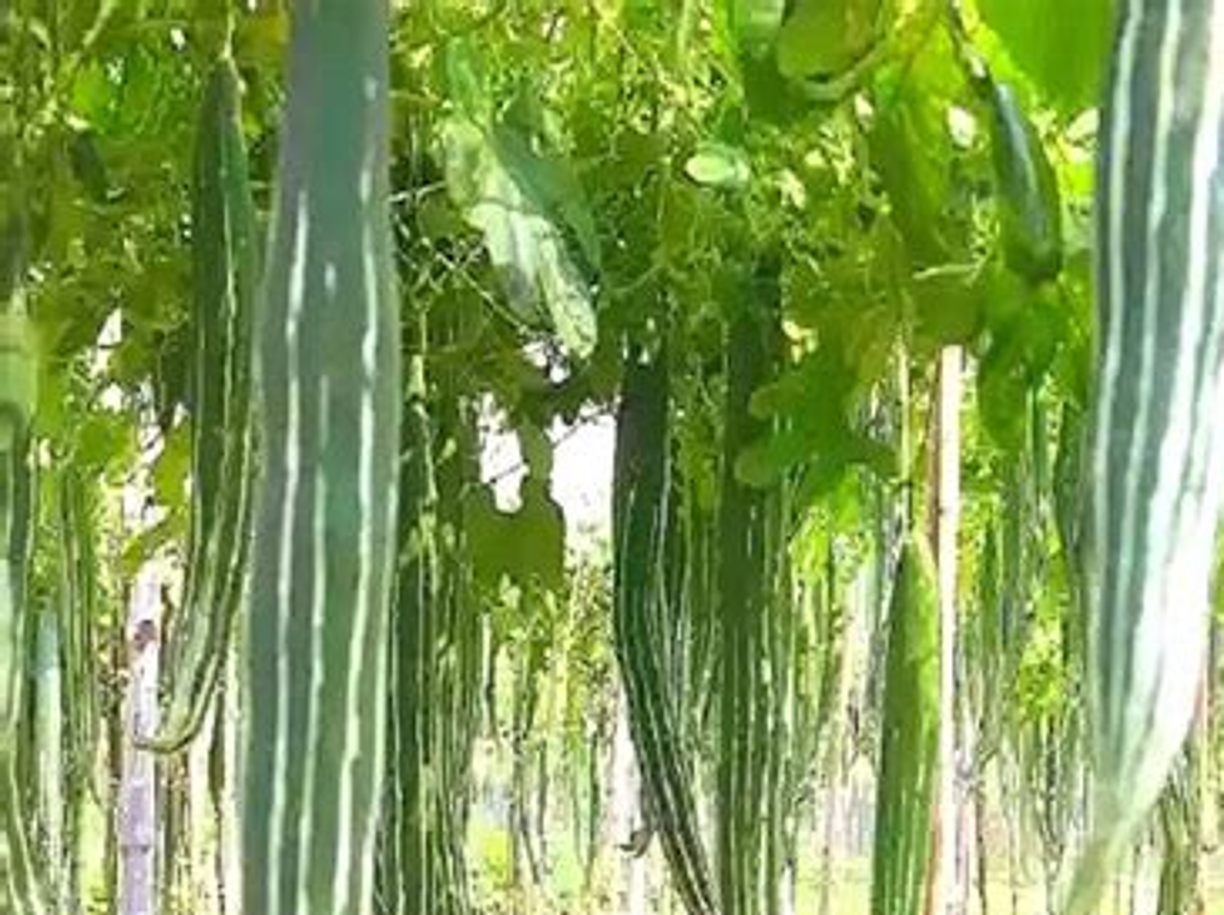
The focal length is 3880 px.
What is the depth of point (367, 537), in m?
2.65
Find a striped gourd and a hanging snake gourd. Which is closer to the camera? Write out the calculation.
Striped gourd: pixel (410, 772), depth: about 443.6 cm
Hanging snake gourd: pixel (216, 413), depth: about 359.9 cm
Comparison: 359.9 < 443.6
Closer: hanging snake gourd
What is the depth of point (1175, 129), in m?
2.45
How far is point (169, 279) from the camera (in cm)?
484.0
